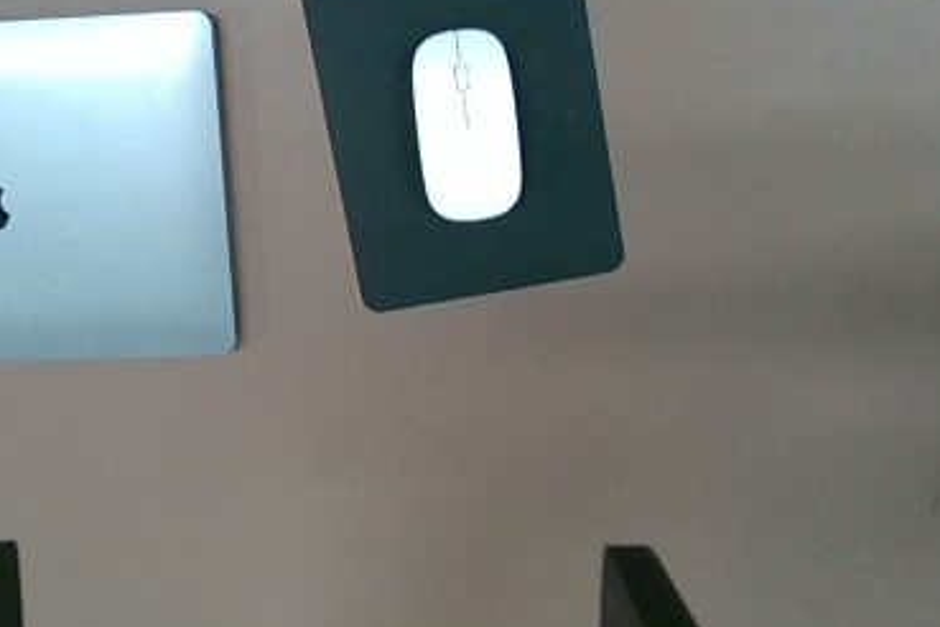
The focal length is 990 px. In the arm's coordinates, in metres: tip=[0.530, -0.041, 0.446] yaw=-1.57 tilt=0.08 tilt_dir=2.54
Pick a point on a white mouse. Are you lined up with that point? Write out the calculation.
White mouse: pixel (462, 72)
Spot straight below the gripper: (388, 211)
Gap right in the image ≈ 0.044 m
Gap up in the image ≈ 0.084 m
Image right, in the arm's axes = (cos(yaw), sin(yaw)) = (cos(-1.57), sin(-1.57)) = (0.001, -1.000)
Image up, in the arm's axes = (-sin(yaw), cos(yaw)) = (1.000, 0.001)
Move = gap right × image right + gap up × image up = 0.044 × (0.001, -1.000) + 0.084 × (1.000, 0.001) = (0.084, -0.044) m
New position = tip + move = (0.530, -0.041) + (0.084, -0.044) = (0.614, -0.085) m
Length of the move = √(0.084² + (-0.044)²) = 0.095 m
Lined up (within 0.02 m)? 0.095 ≥ 0.02, so no
